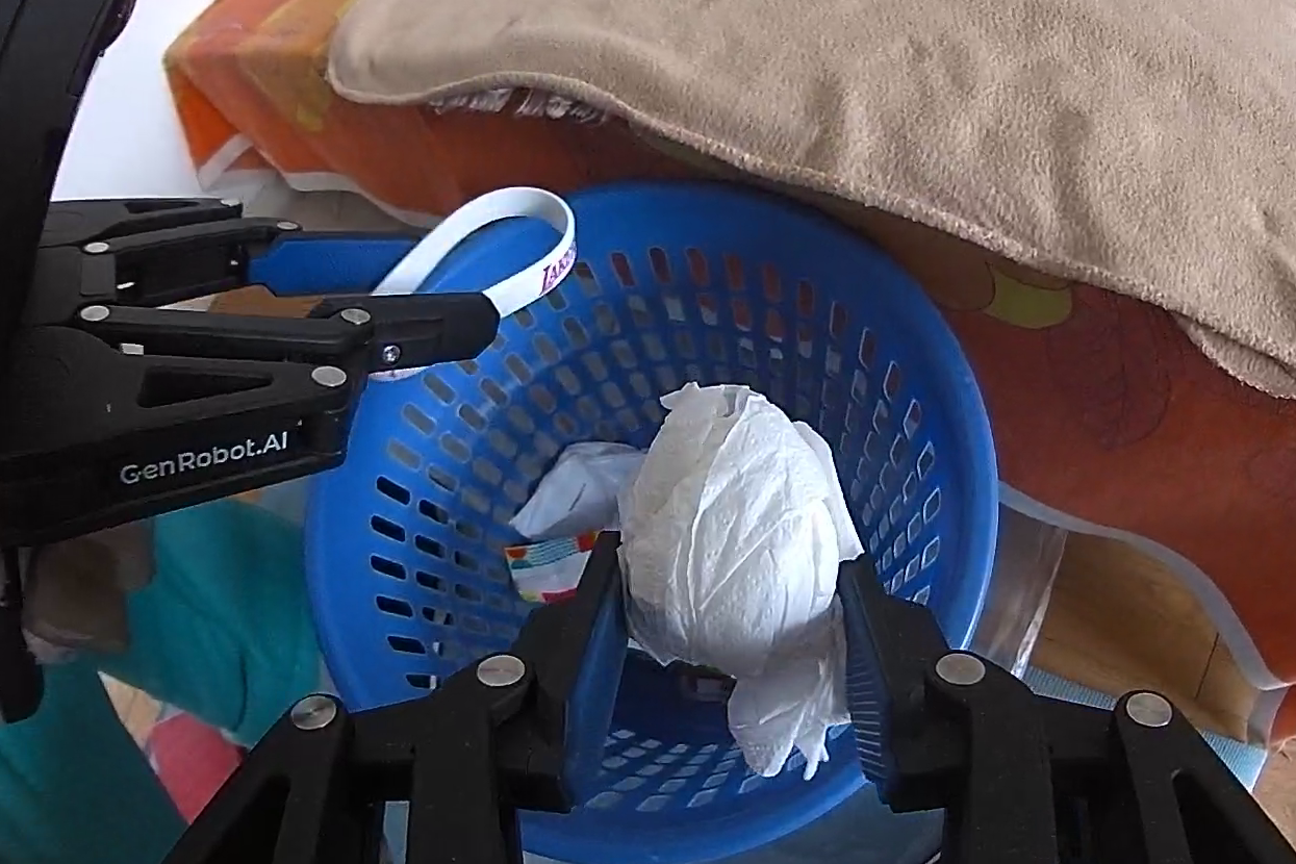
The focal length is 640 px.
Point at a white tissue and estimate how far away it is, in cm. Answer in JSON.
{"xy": [740, 530], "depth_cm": 10.4}
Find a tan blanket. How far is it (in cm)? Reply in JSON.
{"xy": [994, 23], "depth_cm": 19.5}
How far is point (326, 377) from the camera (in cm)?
9.5
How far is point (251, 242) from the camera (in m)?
0.135
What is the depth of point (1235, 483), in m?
0.188
